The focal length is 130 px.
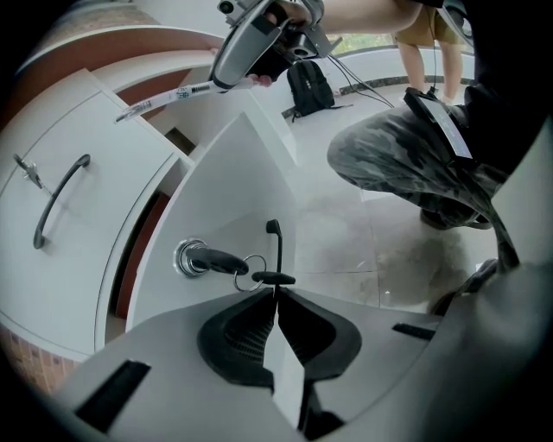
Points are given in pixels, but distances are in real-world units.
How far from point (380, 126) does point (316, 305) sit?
0.811 feet

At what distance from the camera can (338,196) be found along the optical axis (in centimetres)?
52.8

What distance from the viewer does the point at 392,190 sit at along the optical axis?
0.616 ft

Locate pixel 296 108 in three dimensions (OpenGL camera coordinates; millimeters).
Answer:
(205, 1178, -1086)

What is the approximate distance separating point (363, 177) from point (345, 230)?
28.0cm

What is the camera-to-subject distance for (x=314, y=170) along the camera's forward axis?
2.222ft

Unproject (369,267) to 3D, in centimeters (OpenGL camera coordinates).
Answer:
(29.0, -14.1, -34.9)

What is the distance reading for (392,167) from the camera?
156mm

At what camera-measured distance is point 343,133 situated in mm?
207

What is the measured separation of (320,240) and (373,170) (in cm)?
33.7

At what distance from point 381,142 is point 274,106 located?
0.894 m

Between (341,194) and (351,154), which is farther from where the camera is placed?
(341,194)

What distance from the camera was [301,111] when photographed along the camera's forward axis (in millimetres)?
1103

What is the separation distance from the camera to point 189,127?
57.0cm

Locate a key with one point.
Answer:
(212, 258)

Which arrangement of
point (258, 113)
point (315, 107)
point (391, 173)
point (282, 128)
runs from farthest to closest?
point (315, 107) > point (282, 128) > point (258, 113) > point (391, 173)

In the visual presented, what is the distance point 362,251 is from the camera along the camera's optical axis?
1.255 feet

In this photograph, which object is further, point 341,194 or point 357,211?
point 341,194
